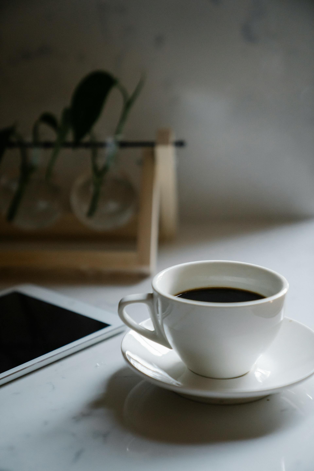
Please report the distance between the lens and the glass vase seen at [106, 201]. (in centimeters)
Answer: 73.9 centimeters
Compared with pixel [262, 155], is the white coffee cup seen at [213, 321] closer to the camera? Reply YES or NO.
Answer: YES
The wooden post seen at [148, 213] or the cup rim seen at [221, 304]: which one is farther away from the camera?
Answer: the wooden post
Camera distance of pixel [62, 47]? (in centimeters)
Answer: 89.9 centimeters
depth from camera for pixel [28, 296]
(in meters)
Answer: 0.622 meters
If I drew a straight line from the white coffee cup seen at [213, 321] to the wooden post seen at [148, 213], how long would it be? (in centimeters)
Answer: 33.2 centimeters
